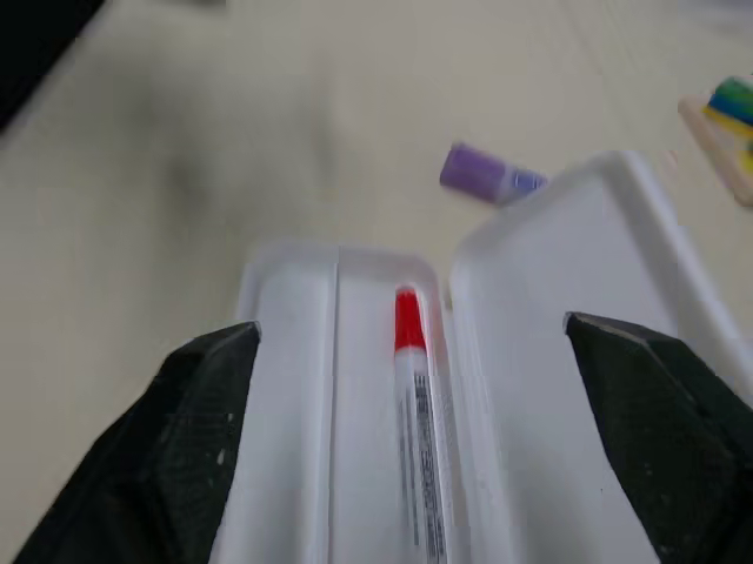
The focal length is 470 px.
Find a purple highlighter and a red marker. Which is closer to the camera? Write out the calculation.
Purple highlighter: at (472, 170), depth ≈ 26.7 cm
Red marker: at (421, 498), depth ≈ 16.0 cm
Compare the depths: 16.0 < 26.7
Closer to the camera: red marker
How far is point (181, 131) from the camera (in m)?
0.255
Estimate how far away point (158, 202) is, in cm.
22.2
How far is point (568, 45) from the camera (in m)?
0.444
